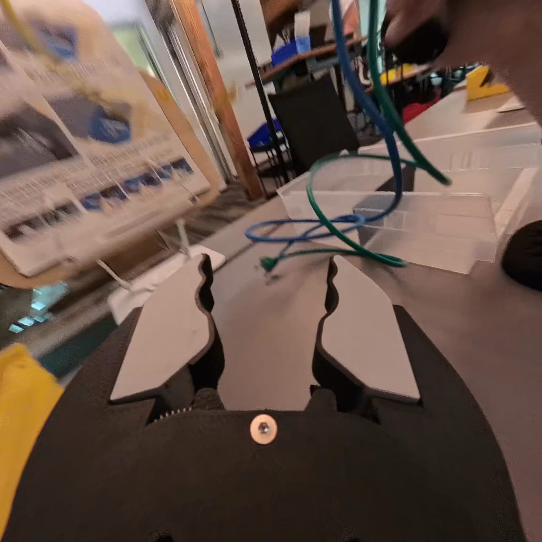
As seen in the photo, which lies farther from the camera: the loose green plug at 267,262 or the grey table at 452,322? the loose green plug
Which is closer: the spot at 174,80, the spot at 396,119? the spot at 396,119
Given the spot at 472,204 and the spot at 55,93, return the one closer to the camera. the spot at 472,204
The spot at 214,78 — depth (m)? 2.48 meters
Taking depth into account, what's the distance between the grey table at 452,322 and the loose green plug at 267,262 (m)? 0.26 meters
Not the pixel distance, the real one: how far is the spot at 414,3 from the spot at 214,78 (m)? 3.10 meters
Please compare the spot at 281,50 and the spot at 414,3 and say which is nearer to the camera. the spot at 414,3
